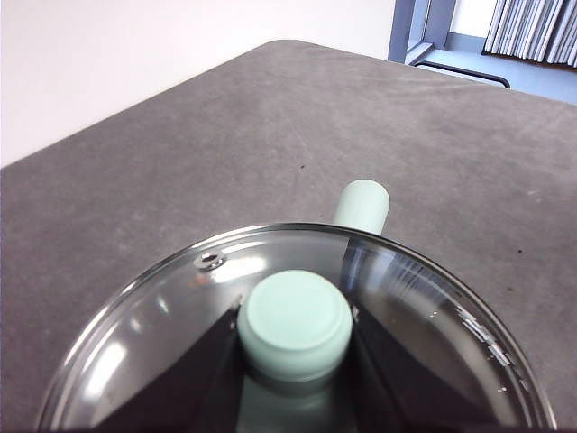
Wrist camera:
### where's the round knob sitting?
it's on top of the glass lid, in the middle.

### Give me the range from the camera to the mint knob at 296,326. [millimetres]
97

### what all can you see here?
a round glass lid with a pale mint knob, a pale mint handle behind it, a dark grey surface, a white wall and some striped fabric in the background.

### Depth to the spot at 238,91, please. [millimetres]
646

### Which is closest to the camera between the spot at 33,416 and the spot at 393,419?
spot at 393,419

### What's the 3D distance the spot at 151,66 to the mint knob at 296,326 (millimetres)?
603

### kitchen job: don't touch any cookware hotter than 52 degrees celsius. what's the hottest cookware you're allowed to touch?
52 degrees celsius

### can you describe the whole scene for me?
a piece of cookware with a shiny glass lid sits on a dark grey surface, with a pale mint knob on top and a matching handle sticking out behind. there's a plain white wall at the upper left, and a blue frame and striped fabric at the upper right.

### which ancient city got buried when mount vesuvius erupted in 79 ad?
pompeii was buried by that eruption, along with nearby herculaneum.

